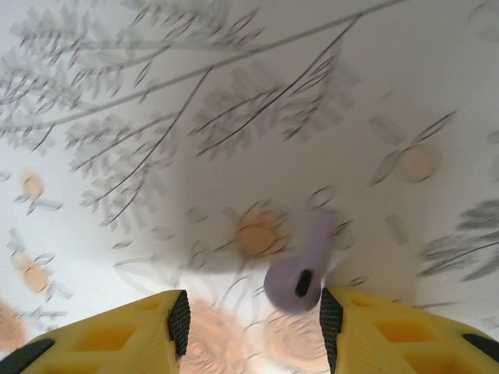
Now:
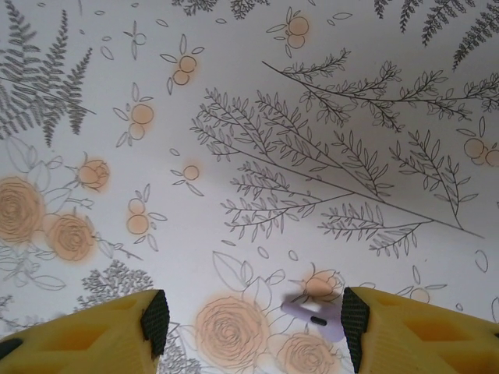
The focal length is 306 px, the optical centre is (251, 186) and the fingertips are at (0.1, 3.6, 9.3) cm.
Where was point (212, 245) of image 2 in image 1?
[106, 259]
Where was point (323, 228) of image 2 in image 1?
[204, 153]
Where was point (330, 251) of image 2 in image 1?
[234, 178]
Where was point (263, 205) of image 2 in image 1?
[120, 172]
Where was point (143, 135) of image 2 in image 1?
out of view
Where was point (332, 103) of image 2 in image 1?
out of view
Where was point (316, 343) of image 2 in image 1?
[306, 315]
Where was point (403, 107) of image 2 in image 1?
out of view
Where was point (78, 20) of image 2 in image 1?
out of view
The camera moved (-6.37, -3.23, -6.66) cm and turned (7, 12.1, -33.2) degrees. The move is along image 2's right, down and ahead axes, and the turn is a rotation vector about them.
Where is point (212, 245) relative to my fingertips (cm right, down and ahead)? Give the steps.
In image 1: (106, 259)
Lens distortion: small
Corrected for the turn = (106, 259) rotated by (-7, -12.1, 33.2) degrees = (-16, 183)
Disparity in x = -16 - 212 = -228 px
Pixels from centre = -16 - 251 = -267 px
Depth = (focal length · move right - pixels from centre · move ahead) / disparity = (306 · (-6.37) - (-267) · (-6.66)) / (-228) = (-1949.22 - 1778.22) / (-228) = -3727.44 / (-228) = 16.3 cm
Right of the camera = (x - centre x) · depth / focal length = (212 - 251) · 16.3 / 306 = -2.1 cm
Down from the camera = (y - centre y) · depth / focal length = (245 - 186) · 16.3 / 306 = 3.1 cm
Offset = (right, down, depth) - fingertips = (-2.1, 3.1, 16.3) - (0.1, 3.6, 9.3) = (-2.2, -0.5, 7.0) cm
Between the fingers? no
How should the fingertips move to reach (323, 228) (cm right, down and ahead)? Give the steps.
In image 1: (204, 153)
Lens distortion: small
Corrected for the turn = (204, 153) rotated by (-7, -12.1, 33.2) degrees = (156, 148)
Disparity in x = 156 - 323 = -167 px
Pixels from centre = 156 - 251 = -95 px
Depth = (focal length · move right - pixels from centre · move ahead) / disparity = (306 · (-6.37) - (-95) · (-6.66)) / (-167) = (-1949.22 - 632.7) / (-167) = -2581.92 / (-167) = 15.5 cm
Right of the camera = (x - centre x) · depth / focal length = (323 - 251) · 15.5 / 306 = 3.6 cm
Down from the camera = (y - centre y) · depth / focal length = (228 - 186) · 15.5 / 306 = 2.1 cm
Offset = (right, down, depth) - fingertips = (3.6, 2.1, 15.5) - (0.1, 3.6, 9.3) = (3.5, -1.5, 6.2) cm
Between the fingers? no
